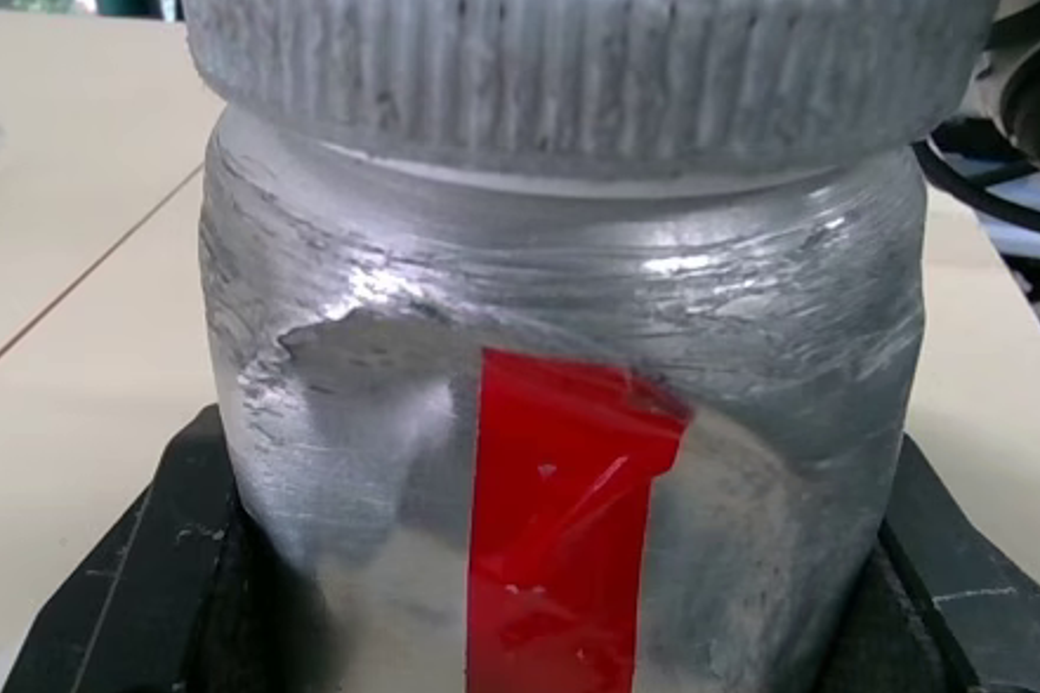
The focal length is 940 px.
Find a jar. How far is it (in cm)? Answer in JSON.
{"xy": [555, 545], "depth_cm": 5.8}
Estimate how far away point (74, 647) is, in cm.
6.1
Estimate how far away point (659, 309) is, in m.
0.054
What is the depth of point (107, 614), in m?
0.063
